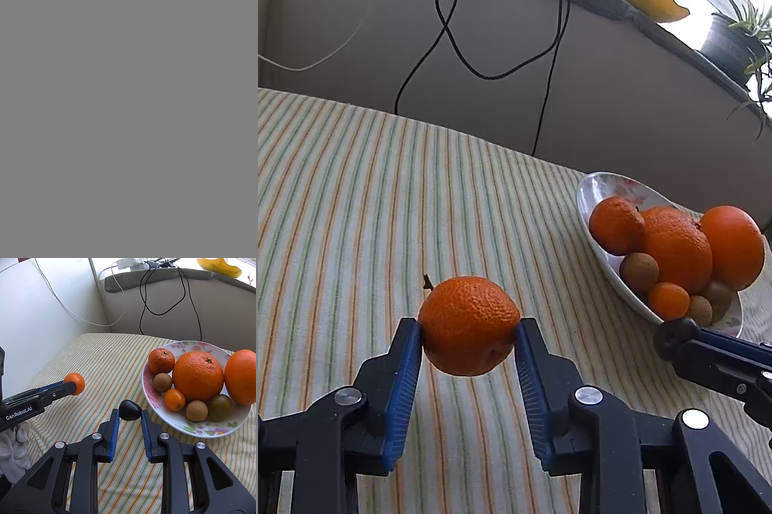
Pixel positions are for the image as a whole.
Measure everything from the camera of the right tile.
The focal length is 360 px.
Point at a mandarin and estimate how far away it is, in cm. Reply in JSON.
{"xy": [468, 334], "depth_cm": 10.7}
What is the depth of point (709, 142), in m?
0.54
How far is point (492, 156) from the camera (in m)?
0.30
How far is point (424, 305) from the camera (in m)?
0.12
